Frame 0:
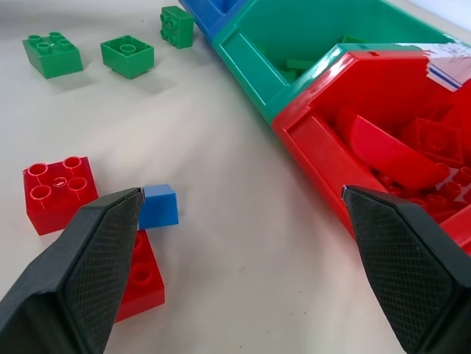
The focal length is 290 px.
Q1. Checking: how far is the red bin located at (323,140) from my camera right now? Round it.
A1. 18cm

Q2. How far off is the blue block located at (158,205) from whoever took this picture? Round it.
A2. 14cm

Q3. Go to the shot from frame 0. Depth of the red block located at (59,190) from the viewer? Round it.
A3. 14cm

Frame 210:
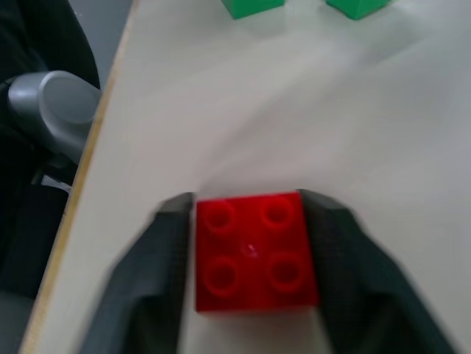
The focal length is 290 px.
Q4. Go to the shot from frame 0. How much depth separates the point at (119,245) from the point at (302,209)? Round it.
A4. 11cm

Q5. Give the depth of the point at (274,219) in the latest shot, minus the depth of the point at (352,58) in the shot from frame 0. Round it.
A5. -9cm

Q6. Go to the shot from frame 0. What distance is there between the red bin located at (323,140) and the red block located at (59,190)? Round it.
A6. 15cm

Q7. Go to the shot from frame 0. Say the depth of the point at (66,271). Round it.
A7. 6cm

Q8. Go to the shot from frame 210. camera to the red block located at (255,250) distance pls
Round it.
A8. 8cm

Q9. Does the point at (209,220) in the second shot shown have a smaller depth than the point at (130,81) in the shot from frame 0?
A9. yes

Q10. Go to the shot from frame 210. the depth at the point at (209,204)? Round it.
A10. 8cm

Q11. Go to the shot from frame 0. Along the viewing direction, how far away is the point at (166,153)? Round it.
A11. 21cm

